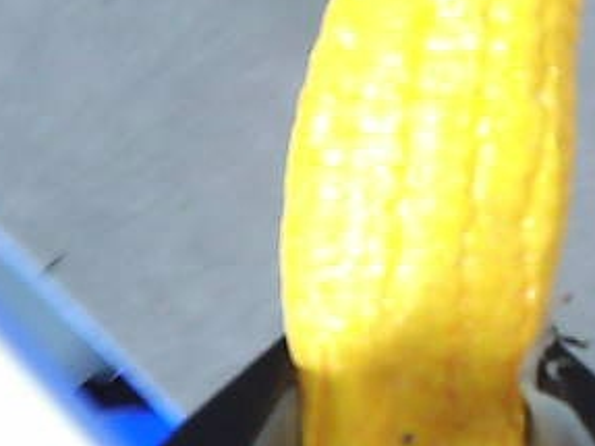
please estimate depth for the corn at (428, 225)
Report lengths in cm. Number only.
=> 10.9
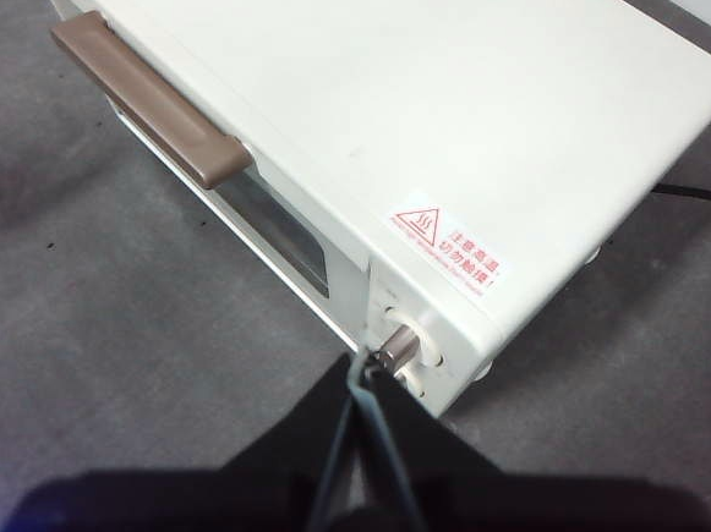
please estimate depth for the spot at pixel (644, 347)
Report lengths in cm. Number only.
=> 41.6
